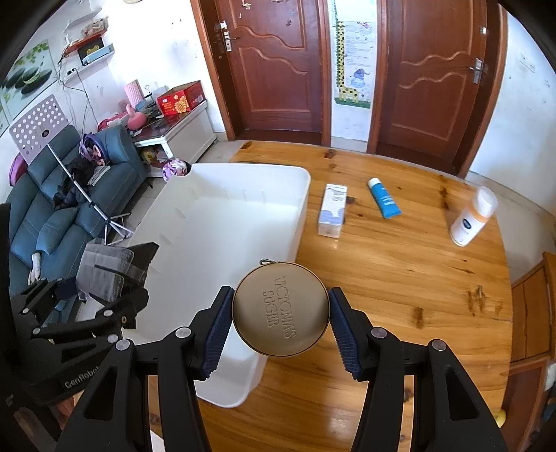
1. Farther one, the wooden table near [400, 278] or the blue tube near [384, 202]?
blue tube
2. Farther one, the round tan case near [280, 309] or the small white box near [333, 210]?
small white box
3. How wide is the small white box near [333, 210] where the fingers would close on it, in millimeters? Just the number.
36
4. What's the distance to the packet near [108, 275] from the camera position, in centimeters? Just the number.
12
